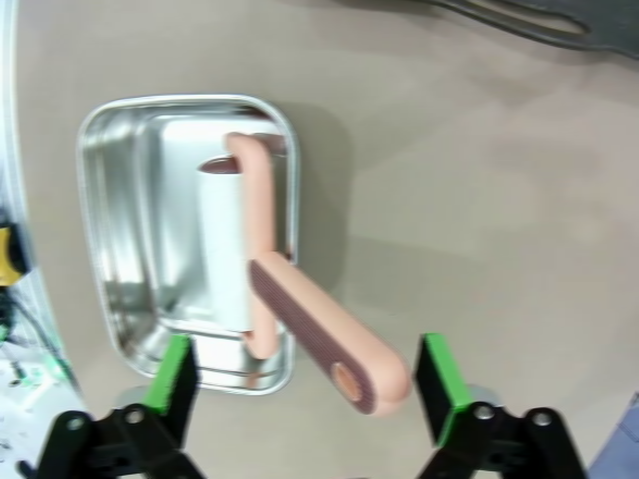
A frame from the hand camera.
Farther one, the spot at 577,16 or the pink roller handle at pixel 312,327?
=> That would be the spot at 577,16.
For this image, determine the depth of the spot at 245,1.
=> 0.209m, roughly.
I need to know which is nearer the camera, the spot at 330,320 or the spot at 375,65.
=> It's the spot at 330,320.
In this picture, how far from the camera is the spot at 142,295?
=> The spot at 142,295 sits about 0.268m away.
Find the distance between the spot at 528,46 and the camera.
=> Its depth is about 0.201m.
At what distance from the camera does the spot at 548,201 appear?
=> The depth is 0.236m.
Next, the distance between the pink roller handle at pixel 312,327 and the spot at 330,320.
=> That's roughly 0.009m.
